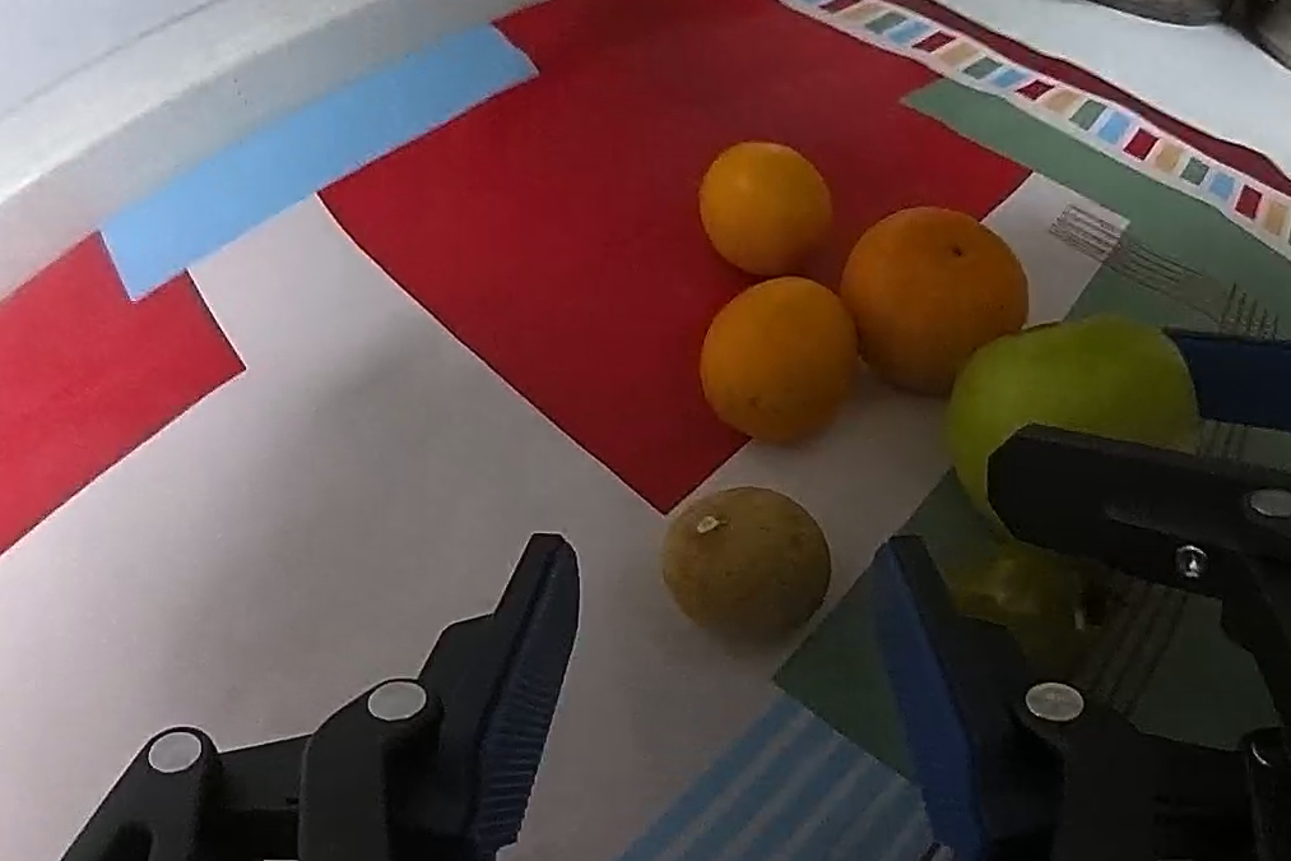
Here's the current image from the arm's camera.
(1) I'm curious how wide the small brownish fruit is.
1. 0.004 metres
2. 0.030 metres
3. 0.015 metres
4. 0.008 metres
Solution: 2
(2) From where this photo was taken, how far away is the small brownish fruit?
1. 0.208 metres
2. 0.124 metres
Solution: 2
